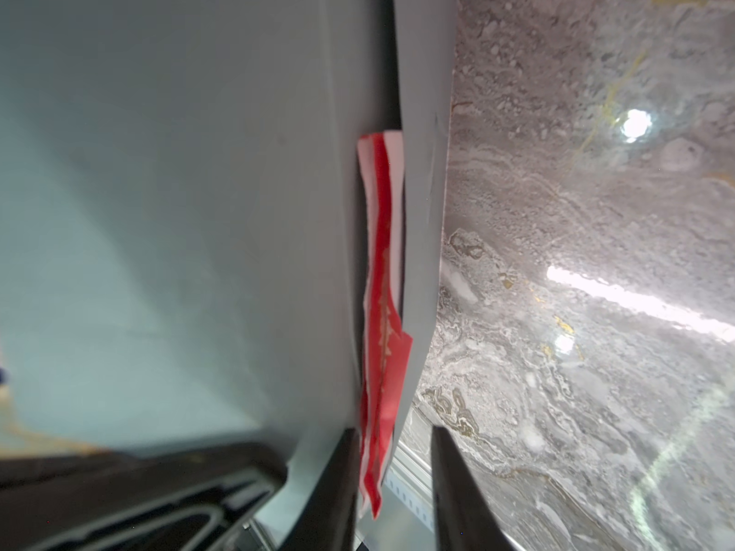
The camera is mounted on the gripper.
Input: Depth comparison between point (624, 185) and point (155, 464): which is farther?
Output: point (624, 185)
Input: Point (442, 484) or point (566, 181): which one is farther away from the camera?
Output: point (566, 181)
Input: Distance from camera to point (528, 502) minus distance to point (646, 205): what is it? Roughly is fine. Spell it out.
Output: twelve centimetres
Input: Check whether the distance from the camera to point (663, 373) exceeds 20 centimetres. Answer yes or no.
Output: no
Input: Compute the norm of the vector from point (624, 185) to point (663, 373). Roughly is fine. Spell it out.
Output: eight centimetres
